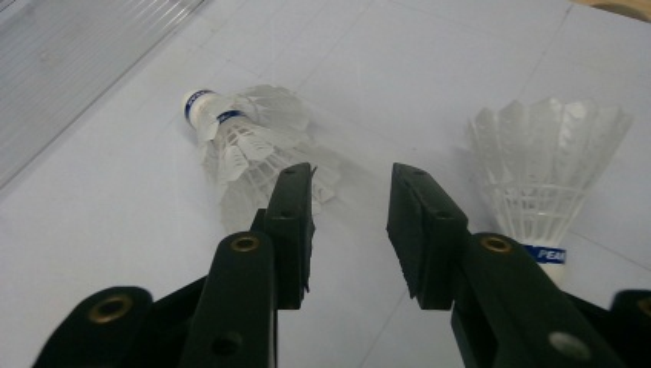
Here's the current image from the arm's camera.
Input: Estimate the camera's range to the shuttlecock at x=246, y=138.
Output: 0.155 metres.
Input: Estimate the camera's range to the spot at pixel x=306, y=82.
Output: 0.222 metres.
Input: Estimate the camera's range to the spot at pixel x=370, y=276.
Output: 0.166 metres.
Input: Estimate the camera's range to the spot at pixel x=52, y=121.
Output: 0.236 metres.
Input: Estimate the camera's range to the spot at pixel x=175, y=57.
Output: 0.247 metres.
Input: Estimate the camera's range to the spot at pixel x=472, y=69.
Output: 0.208 metres.
